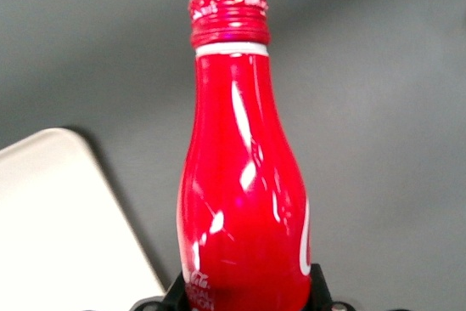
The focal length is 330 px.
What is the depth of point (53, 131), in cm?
36.3
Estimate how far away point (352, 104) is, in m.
0.367
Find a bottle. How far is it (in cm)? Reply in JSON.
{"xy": [242, 200], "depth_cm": 10.6}
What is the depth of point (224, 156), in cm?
10.8
